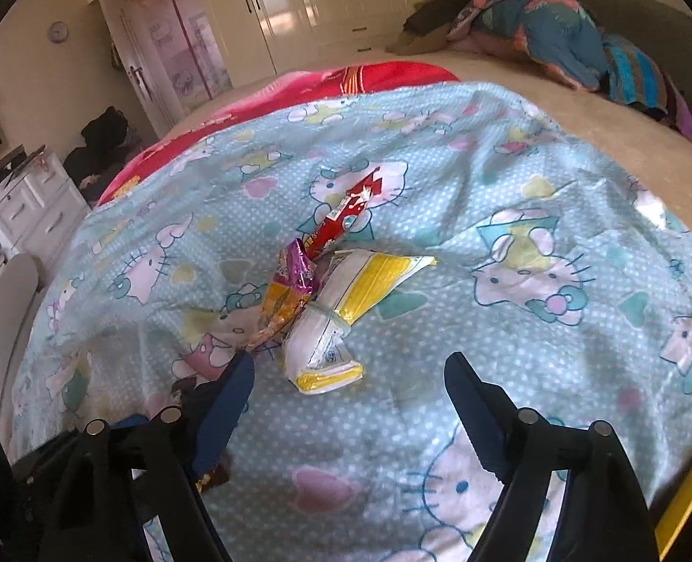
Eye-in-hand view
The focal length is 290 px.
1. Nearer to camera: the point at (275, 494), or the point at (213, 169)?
the point at (275, 494)
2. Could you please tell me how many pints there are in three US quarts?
There are six US pints in three US quarts.
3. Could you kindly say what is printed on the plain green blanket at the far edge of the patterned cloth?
The blanket at the far edge is actually mostly red, not plain green.
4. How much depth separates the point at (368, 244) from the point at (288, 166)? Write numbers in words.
six centimetres
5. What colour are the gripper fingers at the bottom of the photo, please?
They are black.
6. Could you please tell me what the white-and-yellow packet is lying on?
The white-and-yellow packet is lying on a light blue cloth printed with cartoon cats.
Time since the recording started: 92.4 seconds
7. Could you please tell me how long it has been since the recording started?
92.4 seconds.
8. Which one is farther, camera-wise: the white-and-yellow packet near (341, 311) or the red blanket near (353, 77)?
the red blanket
